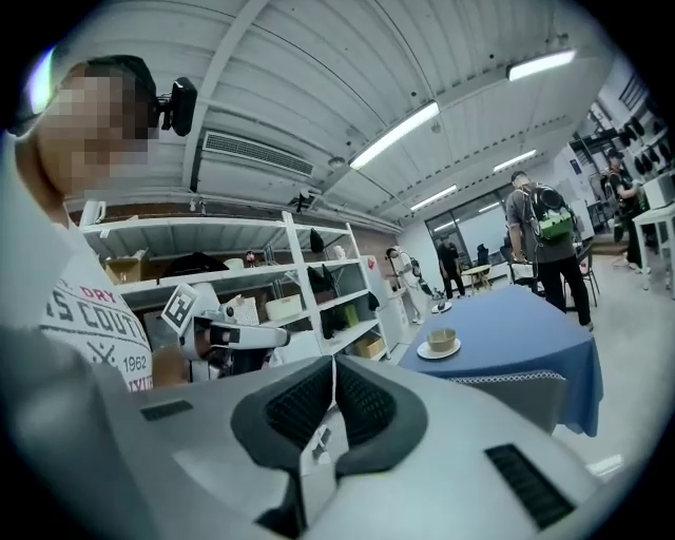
**What's the depth to the spot at 338,206? (in meters) A rough figure will do.**
2.5 m from the camera.

**Please compare the spot at 331,282 and the spot at 416,175 and say which is nearer to the camera.**
The spot at 331,282 is nearer.

**Given the spot at 355,305 and the spot at 319,136, return the one closer to the camera.**
Going with the spot at 319,136.

